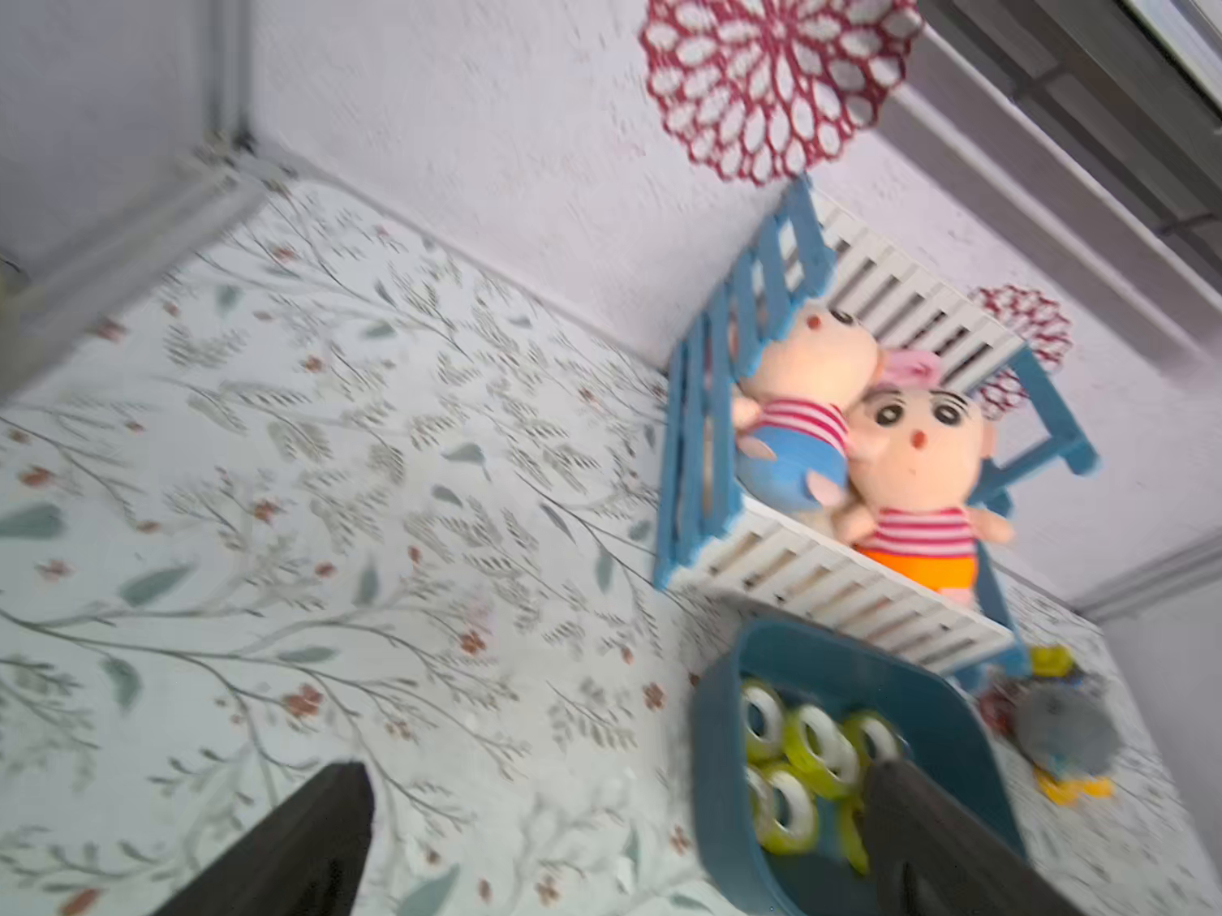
Looking at the picture, what's the actual width of the roll near (823, 759)?
The roll near (823, 759) measures 4.4 cm across.

Length of the roll near (823, 759) (longest side)?
The actual length of the roll near (823, 759) is close to 7.1 cm.

The small plush near (817, 370) and the roll near (823, 759): which of them is farther from the lens?
In this photo, of the small plush near (817, 370) and the roll near (823, 759), the more distant one is the small plush.

Depth of the tape near (768, 701) from the viewer?
The z-distance from the camera to the tape near (768, 701) is 40.0 cm.

